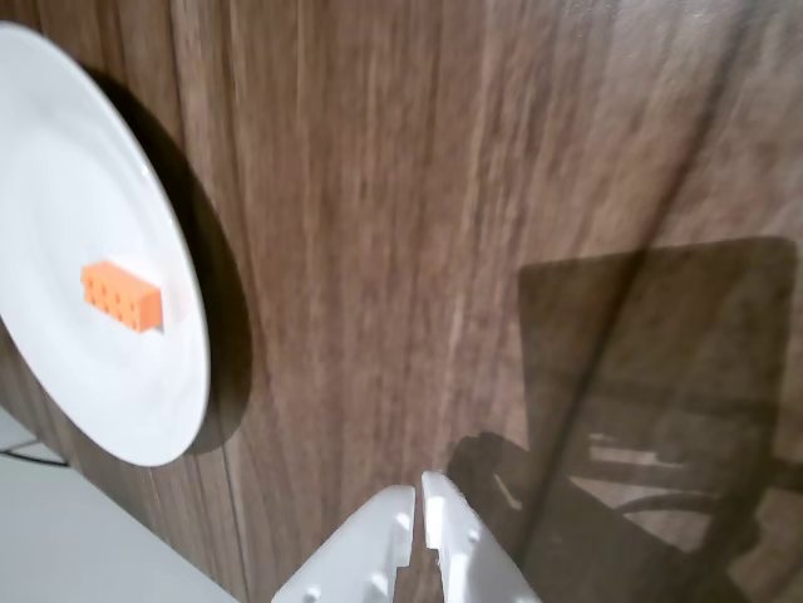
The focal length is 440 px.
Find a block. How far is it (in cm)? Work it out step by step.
Location: (122, 295)
Edge pixels: (81, 273), (162, 317)
Size in the image = sqrt((162 - 81)^2 + (317 - 273)^2) = 92 px
Physical size ≈ 3.8 cm
Distance = focal length * physical size / size in the image = 440 * 3.8 / 92 = 18.2 cm
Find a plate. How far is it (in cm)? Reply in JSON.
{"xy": [75, 151], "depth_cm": 18.7}
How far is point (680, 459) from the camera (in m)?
0.101
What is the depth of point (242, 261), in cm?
16.3
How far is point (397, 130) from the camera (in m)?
0.113
